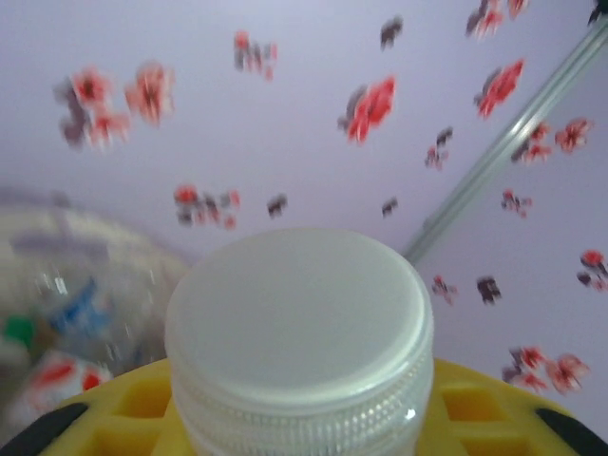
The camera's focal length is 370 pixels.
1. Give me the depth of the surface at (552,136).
76.5 cm
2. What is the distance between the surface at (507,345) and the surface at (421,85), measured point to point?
53.7 cm
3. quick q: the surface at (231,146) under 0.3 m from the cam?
no
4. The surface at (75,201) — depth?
50.1 cm
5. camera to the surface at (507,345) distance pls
74.7 cm
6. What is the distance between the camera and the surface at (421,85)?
64.1 cm
